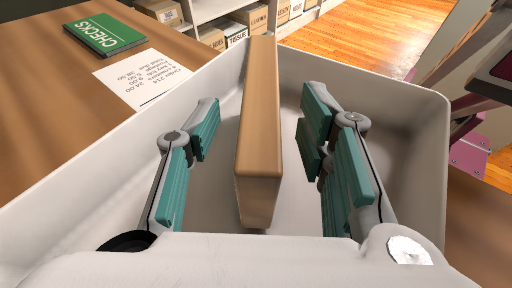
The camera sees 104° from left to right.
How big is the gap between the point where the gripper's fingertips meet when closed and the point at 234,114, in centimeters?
11.9

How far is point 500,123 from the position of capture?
1.176 metres

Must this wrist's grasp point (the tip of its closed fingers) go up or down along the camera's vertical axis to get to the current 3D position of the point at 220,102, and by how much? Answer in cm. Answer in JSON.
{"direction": "up", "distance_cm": 3.8}

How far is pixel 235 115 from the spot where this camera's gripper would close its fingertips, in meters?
0.117

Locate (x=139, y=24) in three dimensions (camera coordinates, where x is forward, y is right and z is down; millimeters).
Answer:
(401, -231, -237)

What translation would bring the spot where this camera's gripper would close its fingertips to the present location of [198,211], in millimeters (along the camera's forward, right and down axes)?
(42, -51, 71)

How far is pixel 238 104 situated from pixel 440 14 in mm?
3769

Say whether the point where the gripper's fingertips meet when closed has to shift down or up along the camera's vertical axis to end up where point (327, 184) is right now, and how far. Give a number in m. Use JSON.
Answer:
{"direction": "down", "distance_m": 0.033}

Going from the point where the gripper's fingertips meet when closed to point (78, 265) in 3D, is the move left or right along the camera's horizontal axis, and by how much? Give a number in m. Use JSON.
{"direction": "left", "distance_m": 0.032}

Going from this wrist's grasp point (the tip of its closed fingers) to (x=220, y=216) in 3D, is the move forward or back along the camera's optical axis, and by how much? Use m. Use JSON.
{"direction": "forward", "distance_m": 0.039}

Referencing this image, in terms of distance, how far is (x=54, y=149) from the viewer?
21.4 cm

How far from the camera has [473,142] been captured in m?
0.820

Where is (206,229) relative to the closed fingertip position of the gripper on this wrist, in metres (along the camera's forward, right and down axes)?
(0.033, -0.042, 0.083)

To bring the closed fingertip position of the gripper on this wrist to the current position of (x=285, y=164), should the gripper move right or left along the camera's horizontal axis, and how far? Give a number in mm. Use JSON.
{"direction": "right", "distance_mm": 27}

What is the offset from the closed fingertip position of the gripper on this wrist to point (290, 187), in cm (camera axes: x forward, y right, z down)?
(5.6, 3.0, 5.4)

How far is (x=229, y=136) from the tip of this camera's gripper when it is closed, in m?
0.098

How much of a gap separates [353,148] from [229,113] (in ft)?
0.622

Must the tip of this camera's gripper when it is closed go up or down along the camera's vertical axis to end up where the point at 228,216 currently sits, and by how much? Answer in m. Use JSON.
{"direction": "down", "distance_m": 0.075}

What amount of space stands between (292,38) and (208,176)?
2358 millimetres

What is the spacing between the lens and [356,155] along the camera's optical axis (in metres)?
0.067
